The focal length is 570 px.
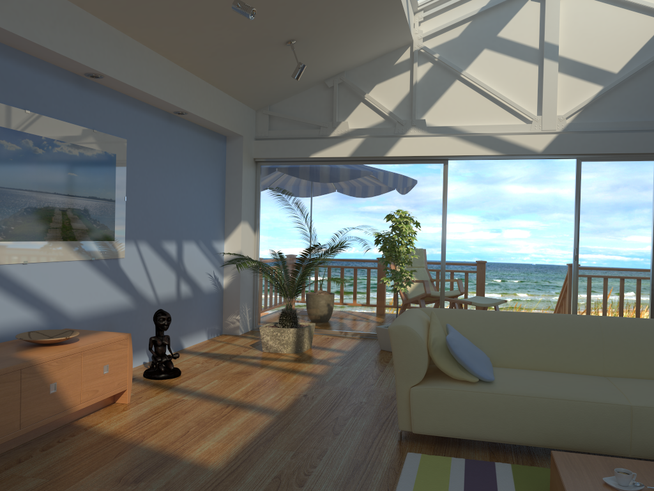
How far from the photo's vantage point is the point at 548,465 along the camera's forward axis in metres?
2.84

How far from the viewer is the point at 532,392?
2923mm

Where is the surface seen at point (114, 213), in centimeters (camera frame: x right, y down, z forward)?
(-163, -25, 436)

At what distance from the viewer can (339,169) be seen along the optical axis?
6.41m

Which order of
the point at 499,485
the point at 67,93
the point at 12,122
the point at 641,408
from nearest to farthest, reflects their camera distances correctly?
the point at 499,485, the point at 641,408, the point at 12,122, the point at 67,93

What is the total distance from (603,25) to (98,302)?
17.7 feet

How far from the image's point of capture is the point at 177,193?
5290mm

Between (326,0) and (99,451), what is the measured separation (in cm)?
370

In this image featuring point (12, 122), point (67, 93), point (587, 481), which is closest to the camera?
point (587, 481)

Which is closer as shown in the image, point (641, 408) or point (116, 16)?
point (641, 408)

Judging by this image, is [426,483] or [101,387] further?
[101,387]

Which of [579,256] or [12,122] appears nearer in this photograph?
[12,122]

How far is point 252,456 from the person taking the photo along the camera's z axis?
2871 mm

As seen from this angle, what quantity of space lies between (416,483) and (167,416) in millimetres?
1639

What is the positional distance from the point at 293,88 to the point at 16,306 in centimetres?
384

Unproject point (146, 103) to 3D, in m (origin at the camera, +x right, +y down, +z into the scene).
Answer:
(-1.51, -1.19, 4.75)

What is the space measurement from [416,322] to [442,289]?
2.92 m

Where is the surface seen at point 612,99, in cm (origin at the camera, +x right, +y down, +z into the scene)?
(286, -146, 567)

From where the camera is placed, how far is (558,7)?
573 centimetres

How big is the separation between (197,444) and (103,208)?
205 cm

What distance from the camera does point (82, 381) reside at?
3.25 metres

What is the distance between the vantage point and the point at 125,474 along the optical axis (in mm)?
2624

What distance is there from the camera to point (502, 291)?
12.2 m
